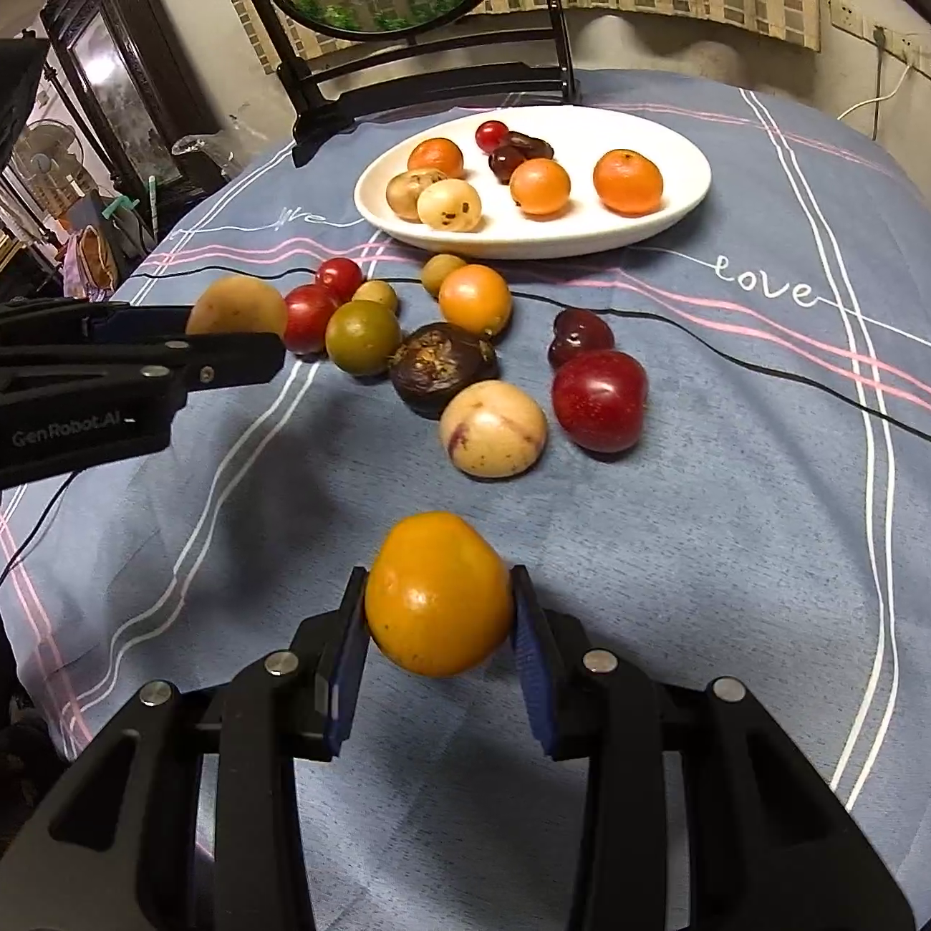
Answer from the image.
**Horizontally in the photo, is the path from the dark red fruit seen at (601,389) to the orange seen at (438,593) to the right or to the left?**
Left.

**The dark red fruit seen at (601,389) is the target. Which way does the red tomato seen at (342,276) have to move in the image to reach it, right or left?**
Right.

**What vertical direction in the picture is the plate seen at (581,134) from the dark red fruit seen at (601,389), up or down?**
Up.

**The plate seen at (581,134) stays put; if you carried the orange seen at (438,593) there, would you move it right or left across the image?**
Right.

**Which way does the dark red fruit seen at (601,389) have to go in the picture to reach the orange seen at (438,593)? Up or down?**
Down.

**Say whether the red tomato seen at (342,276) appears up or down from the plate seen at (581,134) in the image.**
Down.

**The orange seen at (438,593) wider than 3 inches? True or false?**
False.

